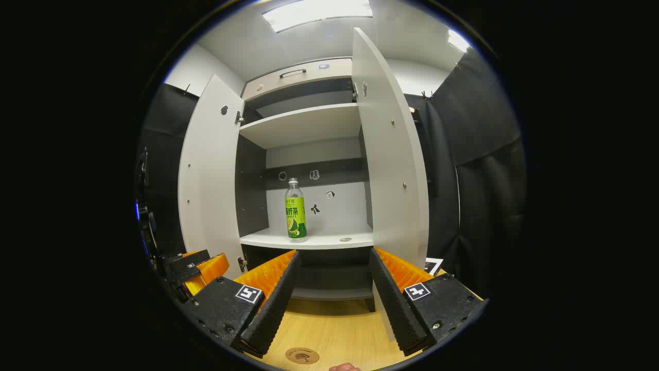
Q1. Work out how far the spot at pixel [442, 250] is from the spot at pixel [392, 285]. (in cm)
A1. It comes to 106.4 centimeters.

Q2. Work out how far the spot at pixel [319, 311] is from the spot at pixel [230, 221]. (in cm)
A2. It comes to 49.0 centimeters.

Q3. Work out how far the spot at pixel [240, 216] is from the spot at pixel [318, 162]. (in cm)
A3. It comes to 43.0 centimeters.

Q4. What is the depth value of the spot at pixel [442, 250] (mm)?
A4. Estimated at 778 millimeters.

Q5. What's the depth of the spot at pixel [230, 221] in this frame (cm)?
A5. Roughly 44.4 centimeters.

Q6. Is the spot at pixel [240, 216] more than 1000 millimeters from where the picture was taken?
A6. Nope

